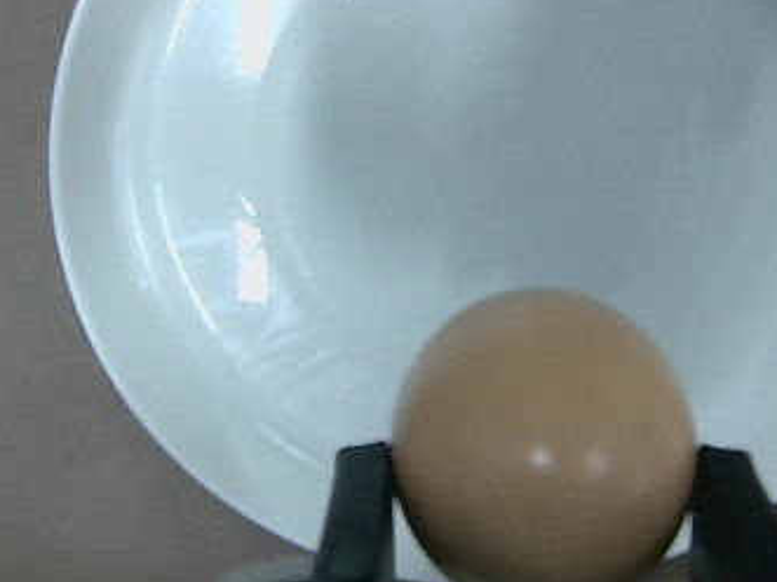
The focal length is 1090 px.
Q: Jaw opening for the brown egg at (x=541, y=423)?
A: Maybe 4.1 centimetres.
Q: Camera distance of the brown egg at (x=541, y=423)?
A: Around 13.6 centimetres.
